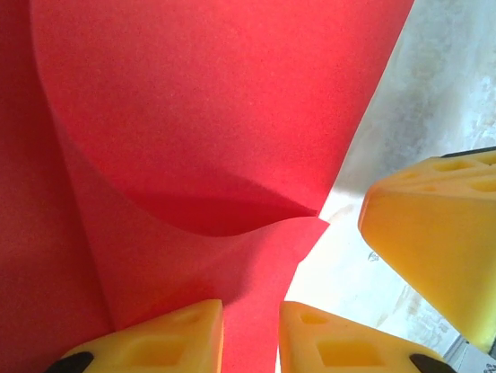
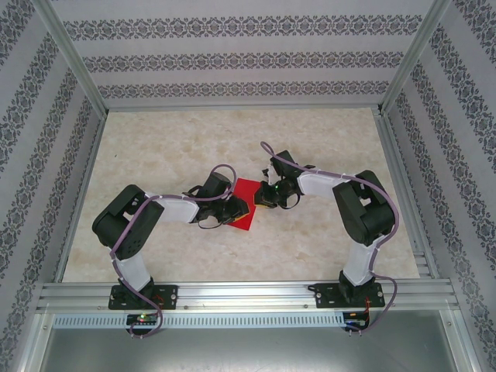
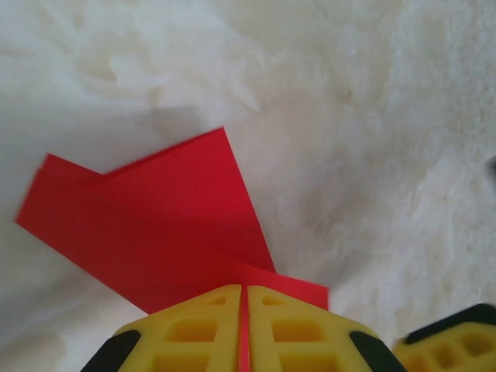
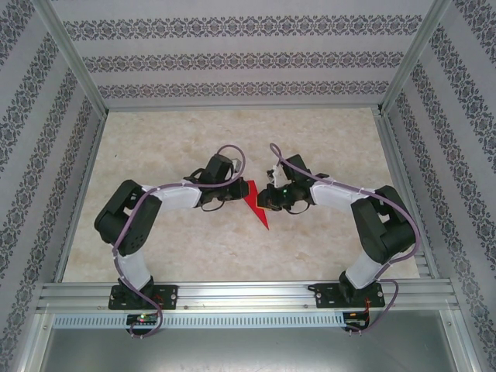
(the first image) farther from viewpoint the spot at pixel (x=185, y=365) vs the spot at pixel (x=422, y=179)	spot at pixel (x=422, y=179)
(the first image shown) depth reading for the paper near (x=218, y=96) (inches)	3
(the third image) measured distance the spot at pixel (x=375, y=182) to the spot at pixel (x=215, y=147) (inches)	5
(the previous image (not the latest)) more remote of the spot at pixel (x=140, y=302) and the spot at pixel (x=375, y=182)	spot at pixel (x=375, y=182)
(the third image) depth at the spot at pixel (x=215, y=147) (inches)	5
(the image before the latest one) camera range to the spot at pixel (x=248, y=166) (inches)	6
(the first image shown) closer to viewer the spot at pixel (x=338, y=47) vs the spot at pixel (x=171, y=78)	spot at pixel (x=171, y=78)
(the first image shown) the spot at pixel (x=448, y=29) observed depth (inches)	6
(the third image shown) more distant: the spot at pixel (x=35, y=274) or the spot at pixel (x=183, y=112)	spot at pixel (x=183, y=112)
